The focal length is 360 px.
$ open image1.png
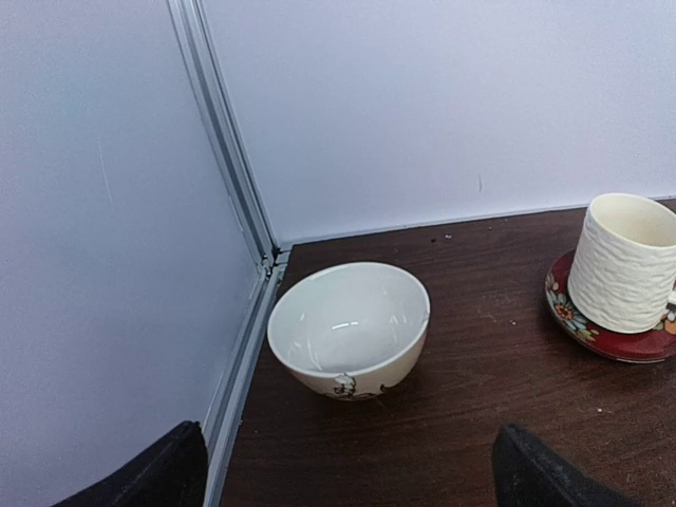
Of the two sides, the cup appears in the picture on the right.
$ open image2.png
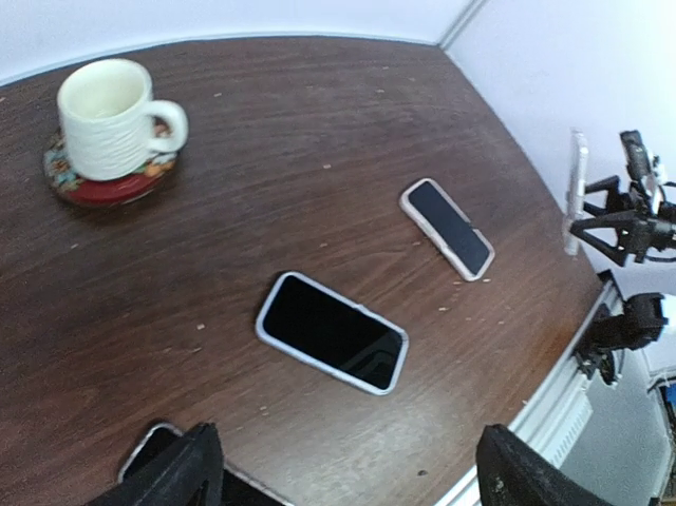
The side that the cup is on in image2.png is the left.
